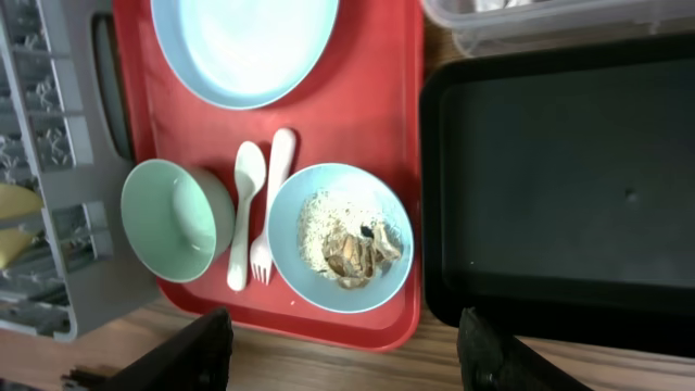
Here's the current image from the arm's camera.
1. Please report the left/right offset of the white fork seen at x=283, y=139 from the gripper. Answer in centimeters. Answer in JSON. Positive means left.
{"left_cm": 5.5}
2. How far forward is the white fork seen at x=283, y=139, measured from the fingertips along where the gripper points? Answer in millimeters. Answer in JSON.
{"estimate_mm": 232}
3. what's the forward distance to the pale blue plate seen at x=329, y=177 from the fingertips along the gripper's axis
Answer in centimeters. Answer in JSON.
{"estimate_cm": 18.6}
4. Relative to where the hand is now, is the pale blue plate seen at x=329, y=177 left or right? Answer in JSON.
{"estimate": "left"}
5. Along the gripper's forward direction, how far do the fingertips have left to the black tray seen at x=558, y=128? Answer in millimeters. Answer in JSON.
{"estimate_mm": 167}
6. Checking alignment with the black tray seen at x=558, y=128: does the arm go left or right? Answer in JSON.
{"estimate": "right"}
